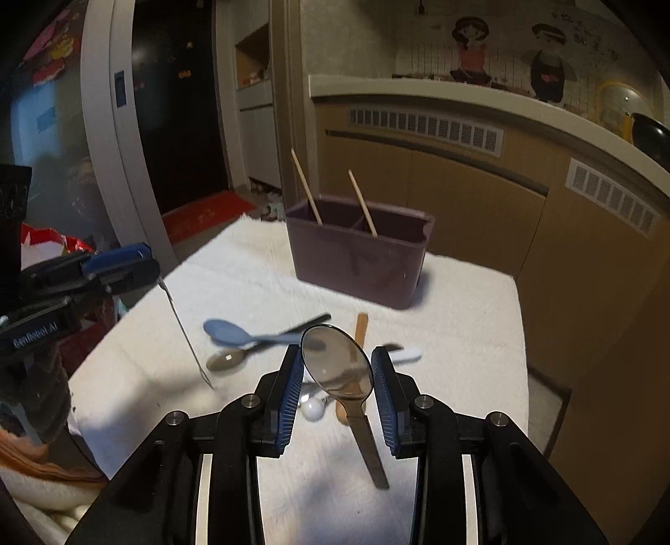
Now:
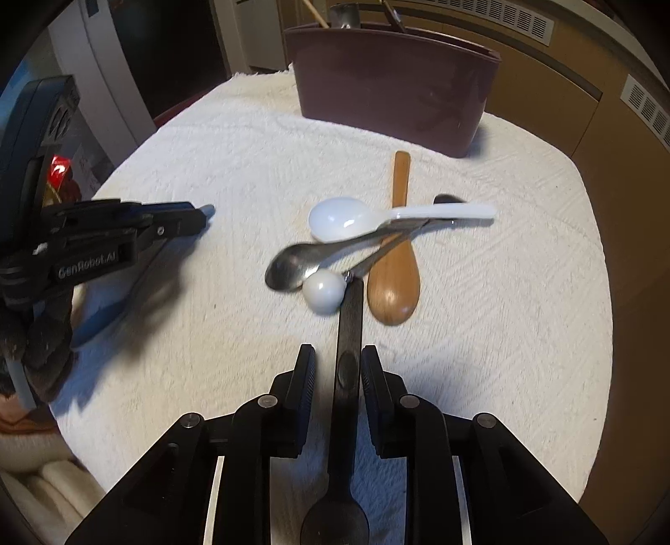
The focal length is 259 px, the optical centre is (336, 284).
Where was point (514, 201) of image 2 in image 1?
[440, 338]
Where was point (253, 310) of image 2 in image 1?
hidden
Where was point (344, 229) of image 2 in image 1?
[321, 375]
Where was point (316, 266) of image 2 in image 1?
[307, 395]
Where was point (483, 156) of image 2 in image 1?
[423, 303]
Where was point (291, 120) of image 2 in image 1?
[288, 282]
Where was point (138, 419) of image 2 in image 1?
hidden
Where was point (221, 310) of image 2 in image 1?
hidden
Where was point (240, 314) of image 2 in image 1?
hidden
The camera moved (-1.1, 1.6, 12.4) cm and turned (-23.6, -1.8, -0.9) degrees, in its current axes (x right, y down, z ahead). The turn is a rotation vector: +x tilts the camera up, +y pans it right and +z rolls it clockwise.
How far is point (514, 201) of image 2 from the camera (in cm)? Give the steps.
In image 1: (440, 338)
Lens distortion: too large to triangulate
Depth ≈ 17.3 cm
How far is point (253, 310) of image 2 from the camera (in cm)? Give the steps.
In image 1: hidden, so can't triangulate
Depth ≈ 14.2 cm
